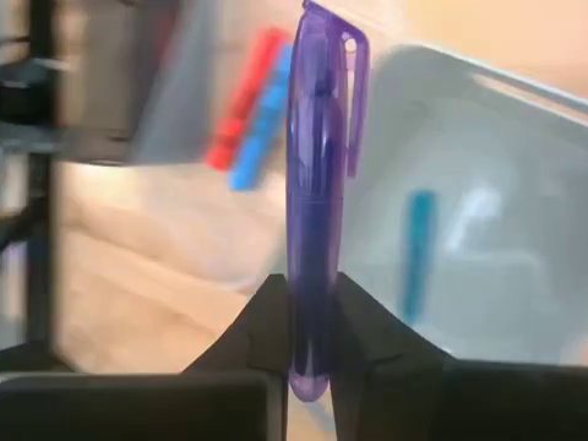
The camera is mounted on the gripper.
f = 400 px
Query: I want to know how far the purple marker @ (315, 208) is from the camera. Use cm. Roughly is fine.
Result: 8 centimeters
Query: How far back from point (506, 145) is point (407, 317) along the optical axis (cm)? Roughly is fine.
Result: 4 centimeters
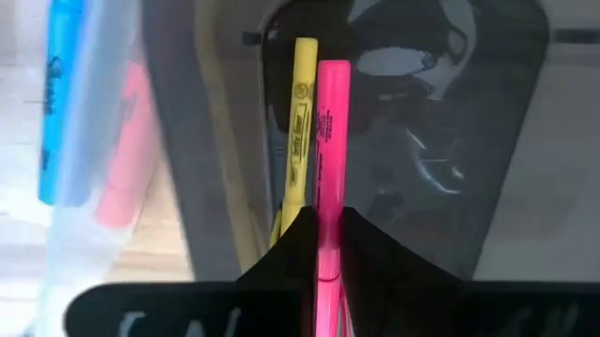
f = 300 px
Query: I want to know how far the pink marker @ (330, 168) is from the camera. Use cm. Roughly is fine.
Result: 10 centimeters
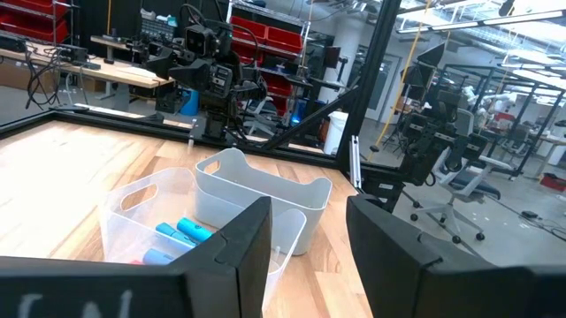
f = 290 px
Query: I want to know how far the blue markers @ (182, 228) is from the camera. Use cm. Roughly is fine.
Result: 34 centimeters
